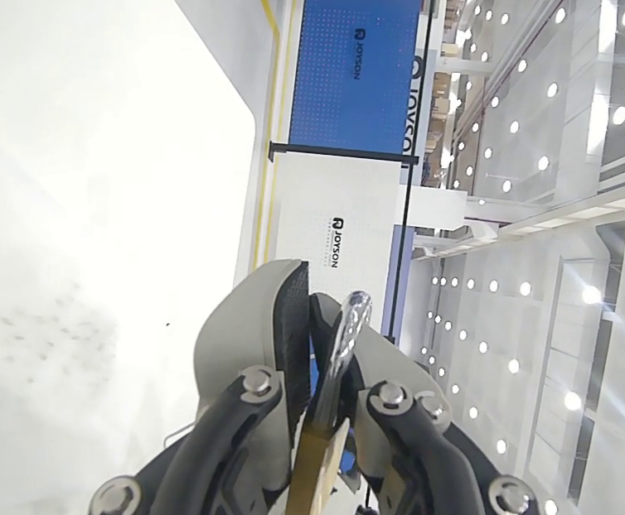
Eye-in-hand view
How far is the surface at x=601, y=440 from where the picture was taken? roughly 425.9 centimetres
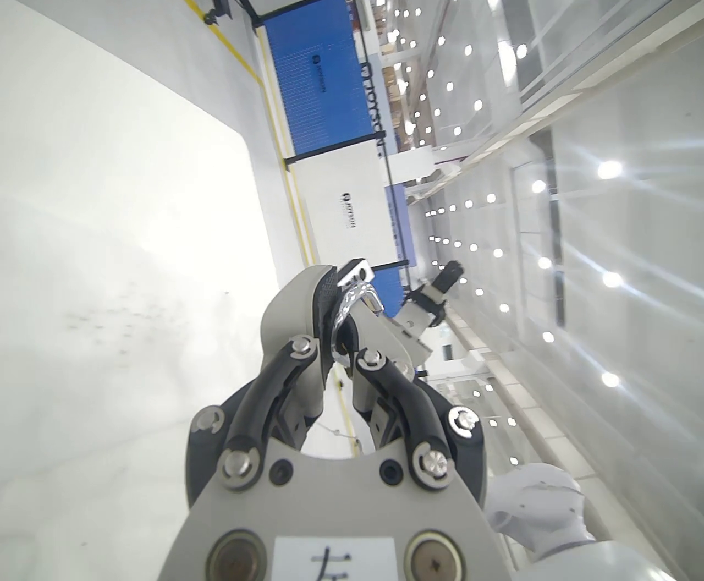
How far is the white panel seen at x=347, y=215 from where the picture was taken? roughly 304.2 centimetres
